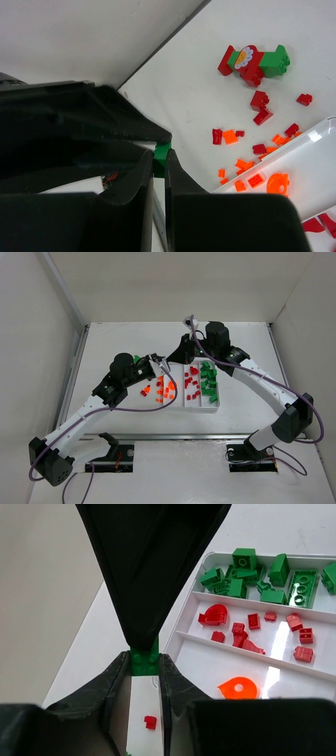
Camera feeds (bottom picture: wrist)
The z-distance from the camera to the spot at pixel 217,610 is 45.3 centimetres.
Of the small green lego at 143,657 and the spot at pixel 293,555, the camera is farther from the spot at pixel 293,555.
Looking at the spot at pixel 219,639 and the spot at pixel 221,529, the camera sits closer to the spot at pixel 219,639.
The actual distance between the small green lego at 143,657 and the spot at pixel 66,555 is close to 53.8 centimetres.
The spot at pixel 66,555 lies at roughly 59.1 centimetres from the camera.
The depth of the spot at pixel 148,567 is 12.0 centimetres.
